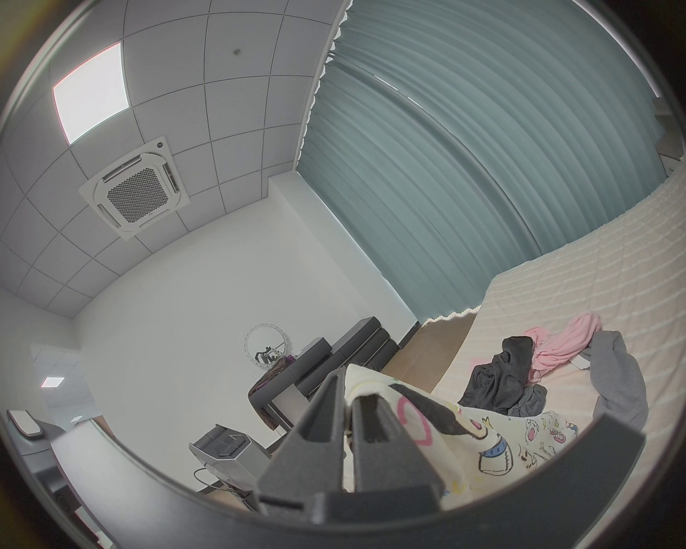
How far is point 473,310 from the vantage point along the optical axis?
5.465 feet

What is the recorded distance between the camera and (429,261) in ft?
5.857

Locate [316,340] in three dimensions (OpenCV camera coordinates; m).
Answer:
(-0.304, 0.748, 2.046)

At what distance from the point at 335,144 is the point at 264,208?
1.430 metres

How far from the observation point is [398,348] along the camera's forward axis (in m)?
2.168

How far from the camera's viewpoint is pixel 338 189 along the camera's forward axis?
7.134 ft

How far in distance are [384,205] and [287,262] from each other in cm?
142.8

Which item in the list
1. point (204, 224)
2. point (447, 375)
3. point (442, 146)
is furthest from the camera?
point (204, 224)

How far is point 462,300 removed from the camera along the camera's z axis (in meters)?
1.706

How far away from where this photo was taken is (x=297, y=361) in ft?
5.687

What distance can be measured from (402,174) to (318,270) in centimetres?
159.1

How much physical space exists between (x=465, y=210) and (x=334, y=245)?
153.2 centimetres

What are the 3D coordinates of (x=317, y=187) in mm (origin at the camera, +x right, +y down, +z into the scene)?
(-361, -1230, 2434)

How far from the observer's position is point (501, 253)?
3.890 feet

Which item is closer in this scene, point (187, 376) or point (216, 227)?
point (187, 376)

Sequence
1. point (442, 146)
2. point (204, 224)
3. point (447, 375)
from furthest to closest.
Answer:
point (204, 224)
point (442, 146)
point (447, 375)

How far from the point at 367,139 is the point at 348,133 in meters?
0.258

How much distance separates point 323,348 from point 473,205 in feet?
6.252

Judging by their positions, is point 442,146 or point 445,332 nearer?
point 442,146

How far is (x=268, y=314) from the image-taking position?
212.5 cm

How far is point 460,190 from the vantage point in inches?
47.16

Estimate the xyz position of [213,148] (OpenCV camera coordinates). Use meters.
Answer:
(-1.318, -1.281, 1.401)

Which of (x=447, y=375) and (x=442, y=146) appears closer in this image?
(x=447, y=375)
